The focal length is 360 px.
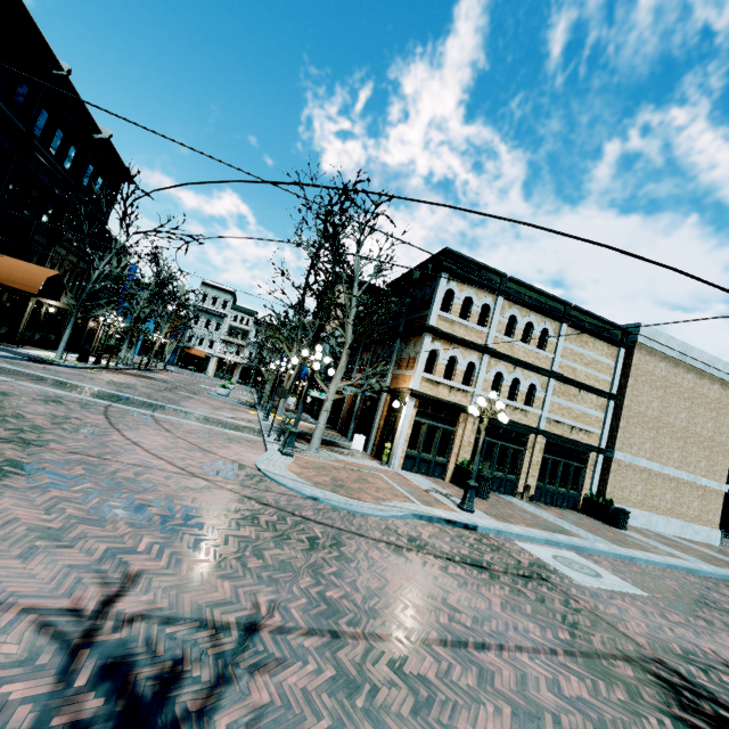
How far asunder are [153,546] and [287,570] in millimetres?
1691

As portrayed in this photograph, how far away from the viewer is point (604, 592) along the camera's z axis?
746cm

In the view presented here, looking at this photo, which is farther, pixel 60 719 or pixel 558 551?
pixel 558 551

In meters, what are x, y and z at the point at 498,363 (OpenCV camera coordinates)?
(6.19, -0.03, 16.86)

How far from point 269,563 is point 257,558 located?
0.57ft

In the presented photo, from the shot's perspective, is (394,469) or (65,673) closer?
(65,673)

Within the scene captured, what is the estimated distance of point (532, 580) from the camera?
7004 millimetres

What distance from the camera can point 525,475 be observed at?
17203 millimetres

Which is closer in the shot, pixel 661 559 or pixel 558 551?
pixel 558 551

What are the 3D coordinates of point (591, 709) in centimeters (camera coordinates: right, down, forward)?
(232, 352, 373)

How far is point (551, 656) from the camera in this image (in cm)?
450

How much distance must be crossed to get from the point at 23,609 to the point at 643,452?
24492 millimetres

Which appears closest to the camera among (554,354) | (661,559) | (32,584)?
(32,584)

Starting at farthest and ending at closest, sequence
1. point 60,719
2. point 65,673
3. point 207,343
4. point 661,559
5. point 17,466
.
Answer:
point 207,343
point 661,559
point 17,466
point 65,673
point 60,719

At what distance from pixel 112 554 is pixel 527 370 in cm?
1709

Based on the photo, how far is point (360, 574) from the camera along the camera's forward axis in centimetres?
526

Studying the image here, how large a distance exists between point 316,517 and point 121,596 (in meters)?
4.00

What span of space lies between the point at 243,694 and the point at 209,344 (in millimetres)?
60438

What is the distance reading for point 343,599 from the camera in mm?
4473

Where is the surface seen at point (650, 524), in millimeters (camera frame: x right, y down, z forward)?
(15363, 8582, 19547)

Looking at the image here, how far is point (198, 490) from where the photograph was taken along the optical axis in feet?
22.4

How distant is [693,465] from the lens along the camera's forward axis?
20797 millimetres

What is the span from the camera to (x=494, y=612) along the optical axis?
525cm
